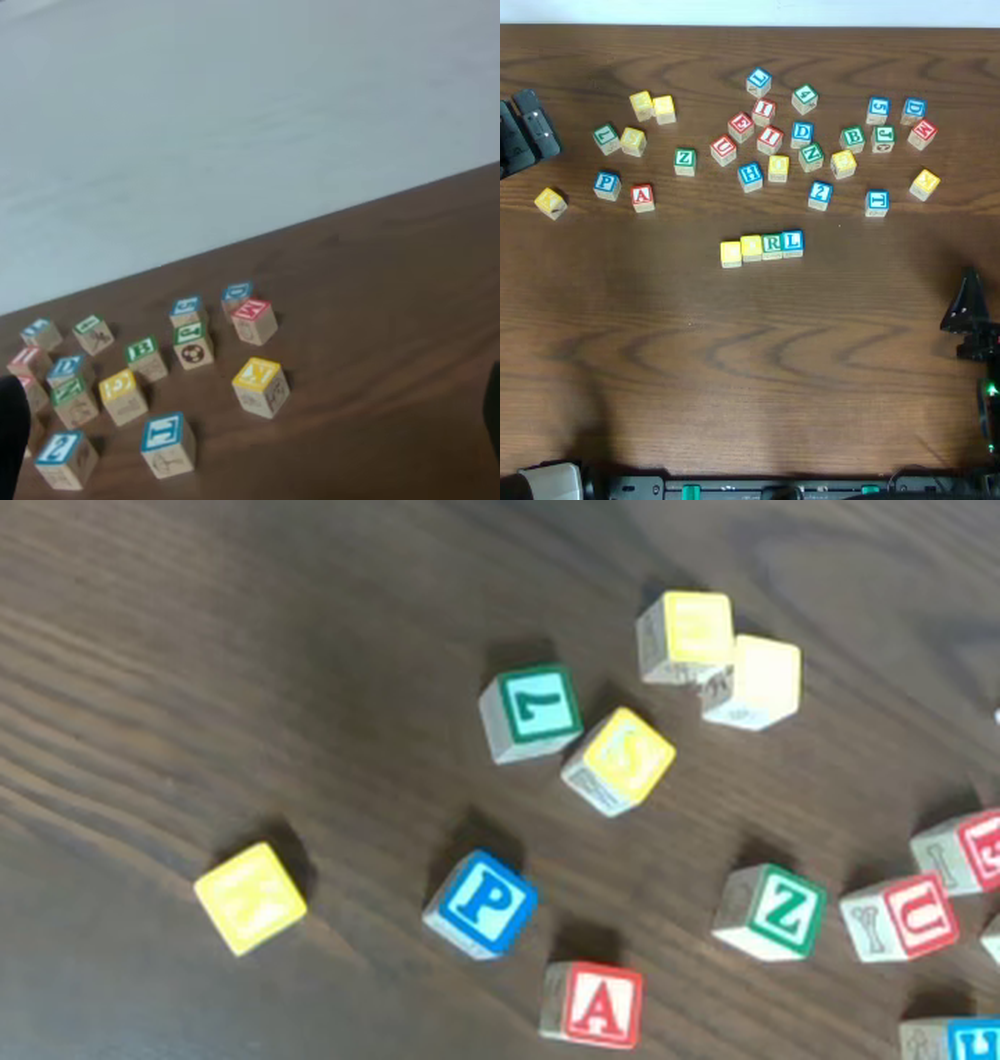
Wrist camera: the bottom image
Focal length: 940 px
How much is the width of the cube located at x=597, y=1006?
Answer:
Something like 3.6 centimetres.
At what distance from the camera does the cube located at x=597, y=1006 appear?
Answer:
It's 35.4 centimetres away.
